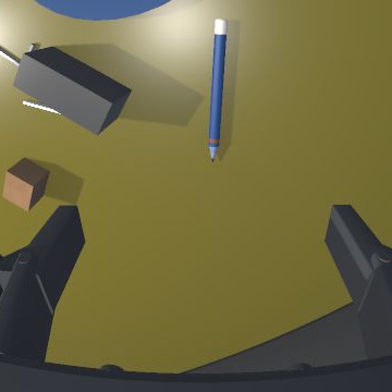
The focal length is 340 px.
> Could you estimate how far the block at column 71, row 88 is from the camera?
24.3 cm
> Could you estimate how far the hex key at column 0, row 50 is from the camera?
27.6 cm
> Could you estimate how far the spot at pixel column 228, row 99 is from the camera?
27.9 cm
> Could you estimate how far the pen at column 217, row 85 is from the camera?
26.5 cm
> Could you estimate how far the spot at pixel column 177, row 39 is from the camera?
26.0 cm
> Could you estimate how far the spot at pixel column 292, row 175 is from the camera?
30.5 cm
